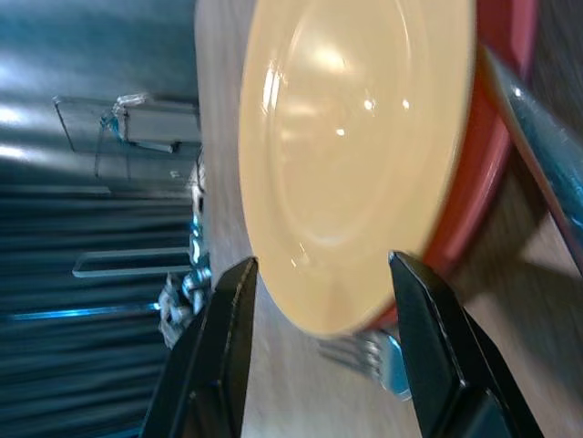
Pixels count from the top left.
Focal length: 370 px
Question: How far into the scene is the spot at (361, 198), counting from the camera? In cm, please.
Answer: 16.2 centimetres

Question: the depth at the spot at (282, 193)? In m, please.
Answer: 0.243 metres

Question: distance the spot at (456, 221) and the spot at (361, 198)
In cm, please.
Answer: 6.1 centimetres

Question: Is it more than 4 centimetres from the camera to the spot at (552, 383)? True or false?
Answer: true

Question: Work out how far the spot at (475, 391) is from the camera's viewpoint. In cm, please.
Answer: 6.5 centimetres

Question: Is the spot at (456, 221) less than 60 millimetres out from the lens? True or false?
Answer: false

